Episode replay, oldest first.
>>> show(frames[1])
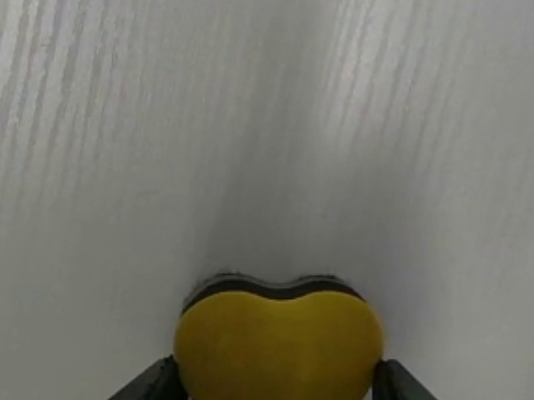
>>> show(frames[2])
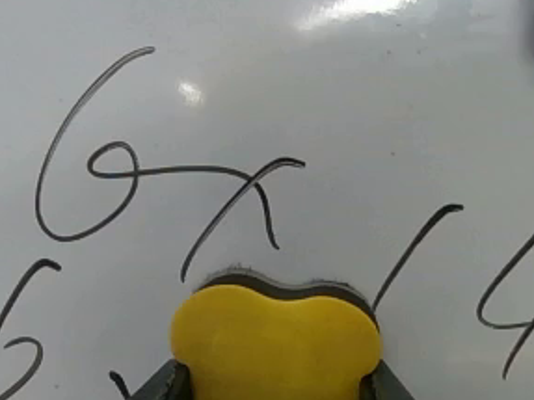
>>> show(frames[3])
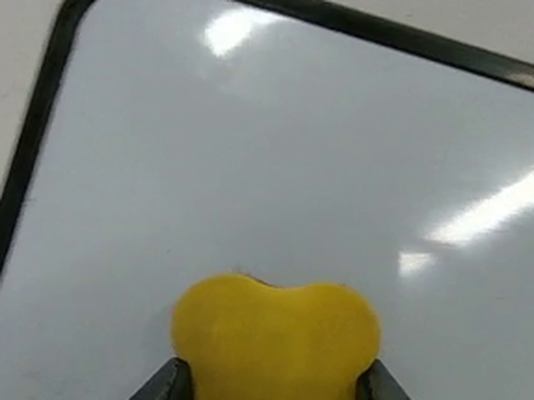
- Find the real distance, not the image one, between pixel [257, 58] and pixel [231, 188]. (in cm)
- 2.7 cm
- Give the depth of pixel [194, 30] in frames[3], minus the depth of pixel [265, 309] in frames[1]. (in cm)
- 2.1 cm
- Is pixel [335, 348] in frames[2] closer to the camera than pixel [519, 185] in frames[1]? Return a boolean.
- True
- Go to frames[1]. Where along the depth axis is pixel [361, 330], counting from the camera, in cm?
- 13.8 cm
